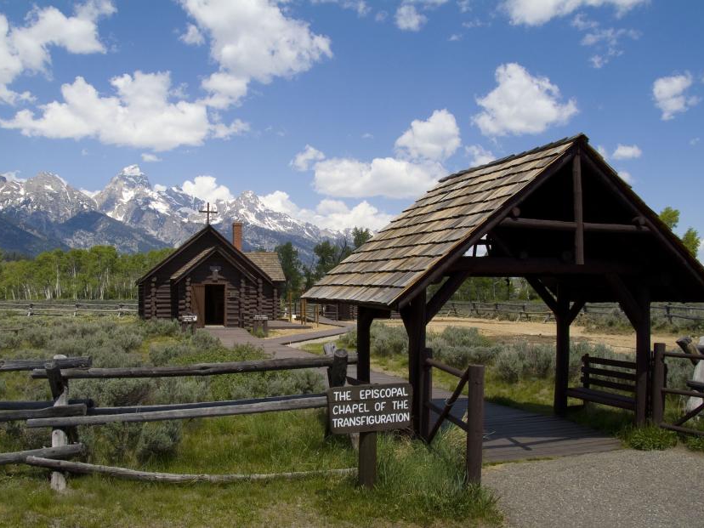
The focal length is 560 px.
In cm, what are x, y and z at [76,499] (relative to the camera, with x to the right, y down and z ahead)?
(-271, 232, 547)

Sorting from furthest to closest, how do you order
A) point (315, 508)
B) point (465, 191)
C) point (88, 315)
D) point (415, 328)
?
point (88, 315) → point (465, 191) → point (415, 328) → point (315, 508)

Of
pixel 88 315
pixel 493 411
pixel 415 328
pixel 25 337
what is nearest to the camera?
pixel 415 328

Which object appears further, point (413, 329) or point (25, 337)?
point (25, 337)

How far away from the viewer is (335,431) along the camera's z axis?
5.47 m

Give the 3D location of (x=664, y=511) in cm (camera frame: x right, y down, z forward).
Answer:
(312, 247, 575)

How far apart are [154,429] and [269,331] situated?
75.3 feet

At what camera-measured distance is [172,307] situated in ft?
96.3

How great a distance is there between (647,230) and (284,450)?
18.3 ft

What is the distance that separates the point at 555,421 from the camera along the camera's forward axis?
943 cm

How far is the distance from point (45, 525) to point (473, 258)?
540cm

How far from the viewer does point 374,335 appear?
21.4 meters

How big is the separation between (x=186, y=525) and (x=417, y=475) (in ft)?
7.64

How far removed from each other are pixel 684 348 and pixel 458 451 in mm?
4520

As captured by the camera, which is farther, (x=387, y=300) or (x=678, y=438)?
(x=678, y=438)

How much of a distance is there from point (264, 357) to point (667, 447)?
10.2 metres

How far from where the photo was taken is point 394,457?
20.1ft

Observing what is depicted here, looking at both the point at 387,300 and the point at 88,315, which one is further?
the point at 88,315

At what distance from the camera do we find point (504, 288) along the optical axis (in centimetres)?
8055

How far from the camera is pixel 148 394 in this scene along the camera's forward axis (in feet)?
29.0

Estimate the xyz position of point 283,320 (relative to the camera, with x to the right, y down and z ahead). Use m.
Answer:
(-4.72, 3.87, 38.64)

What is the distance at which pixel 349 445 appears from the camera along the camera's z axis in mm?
6753

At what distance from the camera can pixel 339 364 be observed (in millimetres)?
6647
